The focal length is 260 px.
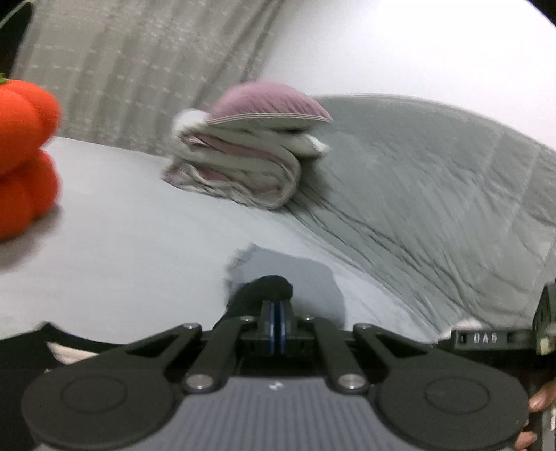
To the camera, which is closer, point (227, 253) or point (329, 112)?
point (227, 253)

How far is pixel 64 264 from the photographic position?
28.1 cm

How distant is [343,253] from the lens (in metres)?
0.772

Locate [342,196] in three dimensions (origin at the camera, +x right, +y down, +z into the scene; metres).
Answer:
(0.245, -0.177, 0.911)

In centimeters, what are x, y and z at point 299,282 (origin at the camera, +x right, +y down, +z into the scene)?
(4.0, 6.0, 42.5)

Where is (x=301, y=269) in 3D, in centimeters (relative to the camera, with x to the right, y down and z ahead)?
(4.8, 4.2, 46.6)

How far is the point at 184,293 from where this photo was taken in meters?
0.362

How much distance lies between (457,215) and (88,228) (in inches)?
34.04

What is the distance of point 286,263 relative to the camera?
0.466 m

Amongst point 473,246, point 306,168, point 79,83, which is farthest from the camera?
point 79,83

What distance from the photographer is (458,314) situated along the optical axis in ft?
1.624

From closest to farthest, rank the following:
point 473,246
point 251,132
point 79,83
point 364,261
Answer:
point 473,246 < point 364,261 < point 251,132 < point 79,83

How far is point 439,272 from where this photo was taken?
22.61 inches

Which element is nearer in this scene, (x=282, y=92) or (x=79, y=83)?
(x=282, y=92)

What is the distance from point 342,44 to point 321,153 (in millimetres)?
927

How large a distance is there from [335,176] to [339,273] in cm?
48.5

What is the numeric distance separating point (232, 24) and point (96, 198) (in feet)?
7.303

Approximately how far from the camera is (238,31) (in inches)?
68.89

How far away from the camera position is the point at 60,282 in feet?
0.824

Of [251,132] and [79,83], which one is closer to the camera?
[251,132]

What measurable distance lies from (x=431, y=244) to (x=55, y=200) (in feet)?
2.917

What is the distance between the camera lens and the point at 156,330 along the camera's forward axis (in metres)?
0.273

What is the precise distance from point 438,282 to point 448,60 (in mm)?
932
